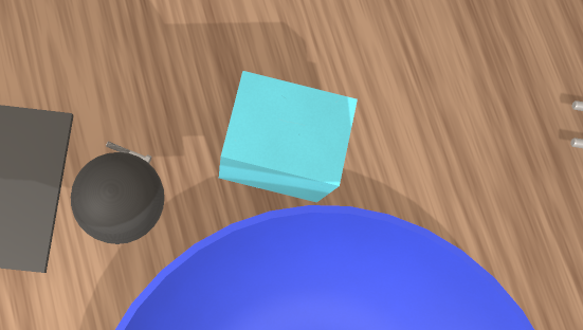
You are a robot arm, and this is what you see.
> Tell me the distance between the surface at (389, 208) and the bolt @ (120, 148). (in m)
0.132 metres
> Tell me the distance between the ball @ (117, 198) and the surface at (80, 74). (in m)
0.082 metres
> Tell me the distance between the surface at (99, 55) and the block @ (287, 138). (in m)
0.112 metres
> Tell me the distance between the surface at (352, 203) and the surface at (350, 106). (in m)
0.060 metres
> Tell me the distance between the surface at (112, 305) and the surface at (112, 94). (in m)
0.099 metres
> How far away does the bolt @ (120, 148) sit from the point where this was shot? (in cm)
26.7 centimetres
